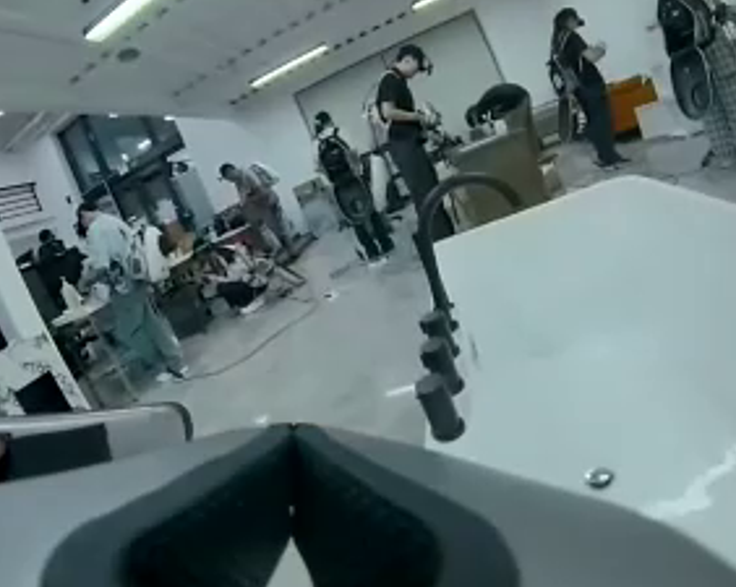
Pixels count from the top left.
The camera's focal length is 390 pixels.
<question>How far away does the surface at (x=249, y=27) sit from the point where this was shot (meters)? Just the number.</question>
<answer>3.873</answer>
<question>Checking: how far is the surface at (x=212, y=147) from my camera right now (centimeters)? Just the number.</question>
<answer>431.2</answer>
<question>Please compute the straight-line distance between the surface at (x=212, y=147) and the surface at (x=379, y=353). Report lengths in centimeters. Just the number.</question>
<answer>354.1</answer>
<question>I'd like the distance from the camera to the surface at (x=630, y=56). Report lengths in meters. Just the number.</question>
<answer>3.970</answer>
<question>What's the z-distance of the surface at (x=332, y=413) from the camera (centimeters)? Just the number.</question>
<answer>183.3</answer>
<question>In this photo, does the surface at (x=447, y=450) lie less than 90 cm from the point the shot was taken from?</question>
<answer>Yes</answer>
